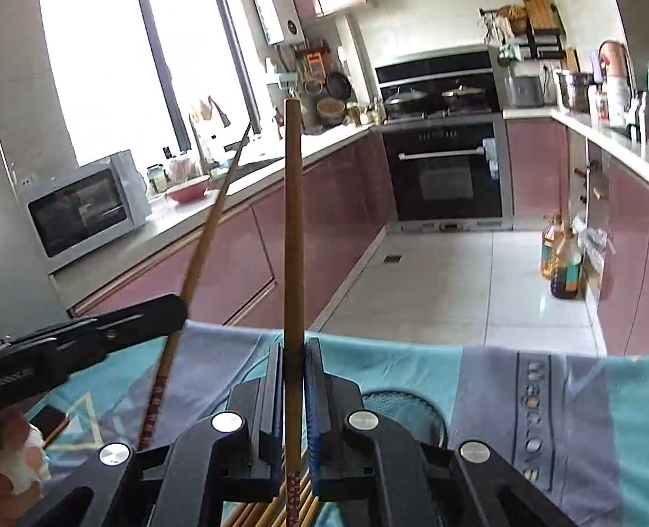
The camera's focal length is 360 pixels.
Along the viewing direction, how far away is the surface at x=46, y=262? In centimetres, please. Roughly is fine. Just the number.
75
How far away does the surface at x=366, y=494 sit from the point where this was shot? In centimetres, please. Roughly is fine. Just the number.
7
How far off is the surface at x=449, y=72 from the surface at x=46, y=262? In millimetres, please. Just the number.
2535
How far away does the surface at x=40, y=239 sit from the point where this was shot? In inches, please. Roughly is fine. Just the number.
29
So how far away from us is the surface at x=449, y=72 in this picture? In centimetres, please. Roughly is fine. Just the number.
217
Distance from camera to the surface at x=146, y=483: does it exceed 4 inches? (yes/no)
No.
